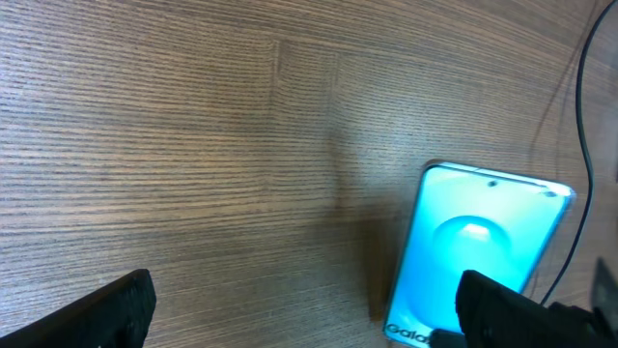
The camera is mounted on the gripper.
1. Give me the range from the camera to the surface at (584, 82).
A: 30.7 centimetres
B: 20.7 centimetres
A
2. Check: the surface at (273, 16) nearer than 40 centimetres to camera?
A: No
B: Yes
B
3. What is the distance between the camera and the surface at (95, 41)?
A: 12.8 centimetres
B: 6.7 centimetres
A
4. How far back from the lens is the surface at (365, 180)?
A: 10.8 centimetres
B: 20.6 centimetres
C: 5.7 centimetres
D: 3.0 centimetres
B
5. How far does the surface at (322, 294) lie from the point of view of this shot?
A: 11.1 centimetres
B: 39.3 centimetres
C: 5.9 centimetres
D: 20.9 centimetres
D
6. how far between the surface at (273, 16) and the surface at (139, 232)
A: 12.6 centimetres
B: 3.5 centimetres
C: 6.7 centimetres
A
